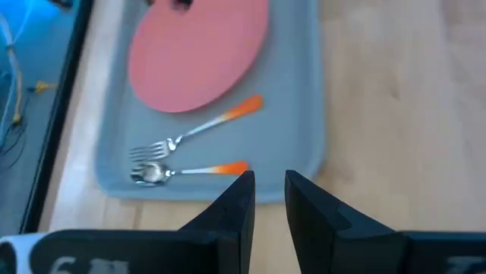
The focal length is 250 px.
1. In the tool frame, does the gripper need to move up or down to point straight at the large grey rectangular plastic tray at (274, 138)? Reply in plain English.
It's down in the gripper's frame.
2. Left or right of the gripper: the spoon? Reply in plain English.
Pretty sure it's left.
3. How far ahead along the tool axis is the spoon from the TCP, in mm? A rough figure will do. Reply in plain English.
223 mm from the fingertips.
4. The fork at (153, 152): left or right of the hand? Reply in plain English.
Hmm, left.
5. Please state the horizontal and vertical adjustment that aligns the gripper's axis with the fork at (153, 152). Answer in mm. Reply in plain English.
You'd move 152 mm left and 92 mm down.
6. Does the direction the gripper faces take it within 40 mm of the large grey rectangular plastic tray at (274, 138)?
No.
